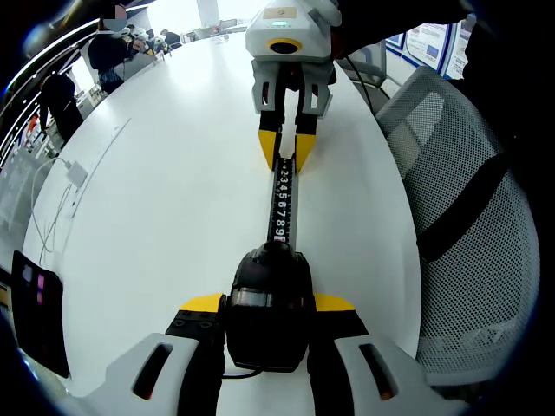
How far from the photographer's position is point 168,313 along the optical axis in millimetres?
150

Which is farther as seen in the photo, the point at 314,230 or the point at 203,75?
the point at 203,75

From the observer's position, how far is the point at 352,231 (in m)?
0.189

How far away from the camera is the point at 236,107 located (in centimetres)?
30.2

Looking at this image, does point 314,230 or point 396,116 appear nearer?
point 314,230

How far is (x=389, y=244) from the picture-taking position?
181 millimetres

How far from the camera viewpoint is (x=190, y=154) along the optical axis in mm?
248

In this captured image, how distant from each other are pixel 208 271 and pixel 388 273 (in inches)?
7.61

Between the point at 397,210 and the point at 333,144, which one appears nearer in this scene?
the point at 397,210

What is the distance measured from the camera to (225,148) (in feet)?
0.816

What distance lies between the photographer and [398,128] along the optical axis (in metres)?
0.249

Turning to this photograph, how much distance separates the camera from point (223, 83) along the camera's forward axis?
36.8 centimetres

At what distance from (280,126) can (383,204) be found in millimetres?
159

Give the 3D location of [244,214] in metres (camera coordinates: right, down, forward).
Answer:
(-0.031, 0.003, 0.201)

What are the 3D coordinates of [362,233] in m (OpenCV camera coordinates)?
(0.100, 0.025, 0.188)

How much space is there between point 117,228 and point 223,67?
1.821 feet

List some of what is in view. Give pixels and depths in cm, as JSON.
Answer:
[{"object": "black case", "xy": [267, 325], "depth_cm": 7.2}]

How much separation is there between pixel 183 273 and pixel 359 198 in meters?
0.221
